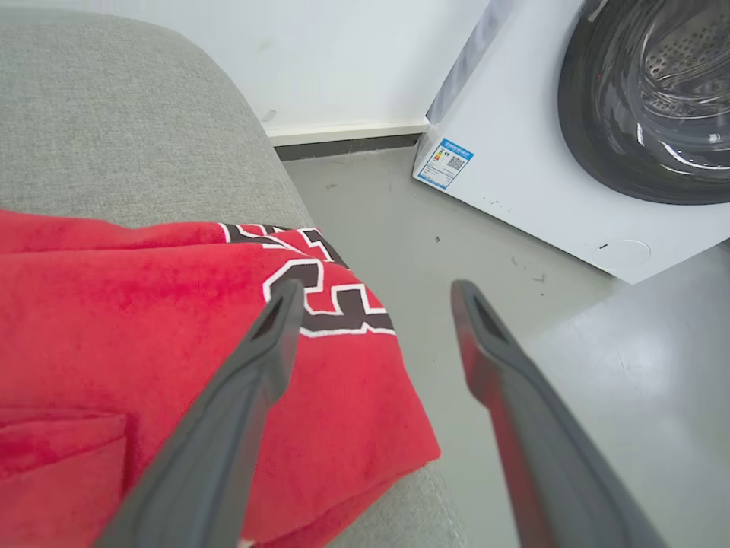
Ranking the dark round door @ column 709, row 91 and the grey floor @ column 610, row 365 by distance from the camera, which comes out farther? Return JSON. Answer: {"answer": "grey floor"}
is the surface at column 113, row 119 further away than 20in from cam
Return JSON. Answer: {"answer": false}
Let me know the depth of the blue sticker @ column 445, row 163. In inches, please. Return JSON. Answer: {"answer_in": 28.5}
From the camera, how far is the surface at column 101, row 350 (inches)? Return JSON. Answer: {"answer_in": 5.0}
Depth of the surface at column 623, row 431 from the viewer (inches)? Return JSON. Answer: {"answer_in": 28.4}
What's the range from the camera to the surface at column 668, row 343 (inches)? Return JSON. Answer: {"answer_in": 34.8}
